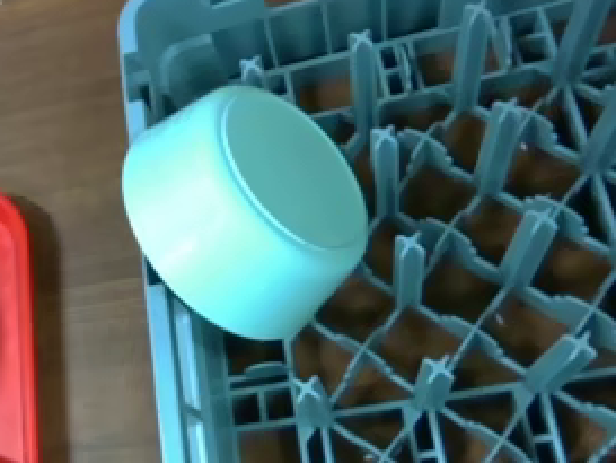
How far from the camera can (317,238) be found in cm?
30.9

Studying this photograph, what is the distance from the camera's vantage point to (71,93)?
48.1 cm

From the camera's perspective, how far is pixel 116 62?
48.6 centimetres

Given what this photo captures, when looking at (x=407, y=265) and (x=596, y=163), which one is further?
(x=596, y=163)

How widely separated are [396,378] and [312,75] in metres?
0.184

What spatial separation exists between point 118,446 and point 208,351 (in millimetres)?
94

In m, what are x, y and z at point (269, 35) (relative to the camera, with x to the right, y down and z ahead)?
(-0.023, -0.108, 0.416)

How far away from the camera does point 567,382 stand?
368mm

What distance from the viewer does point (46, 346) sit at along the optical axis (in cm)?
41.4

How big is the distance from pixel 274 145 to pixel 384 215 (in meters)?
0.106

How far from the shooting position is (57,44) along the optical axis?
498 mm

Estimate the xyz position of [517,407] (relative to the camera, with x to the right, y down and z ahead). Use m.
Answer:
(0.097, 0.084, 0.359)

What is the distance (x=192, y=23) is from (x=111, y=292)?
0.159 meters

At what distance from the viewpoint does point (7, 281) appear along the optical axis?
430 millimetres

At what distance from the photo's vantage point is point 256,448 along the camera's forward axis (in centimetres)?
37.3

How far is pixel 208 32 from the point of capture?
0.408 metres

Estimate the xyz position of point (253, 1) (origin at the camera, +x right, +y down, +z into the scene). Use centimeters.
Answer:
(-3.0, -12.0, 39.4)

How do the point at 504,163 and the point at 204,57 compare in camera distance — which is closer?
the point at 504,163

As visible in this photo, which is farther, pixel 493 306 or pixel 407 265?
pixel 493 306

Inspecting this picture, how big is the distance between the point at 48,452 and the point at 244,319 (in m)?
0.173

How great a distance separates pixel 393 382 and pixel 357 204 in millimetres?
93

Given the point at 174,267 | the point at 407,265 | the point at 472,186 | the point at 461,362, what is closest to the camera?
the point at 174,267

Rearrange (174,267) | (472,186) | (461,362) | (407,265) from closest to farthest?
1. (174,267)
2. (407,265)
3. (461,362)
4. (472,186)
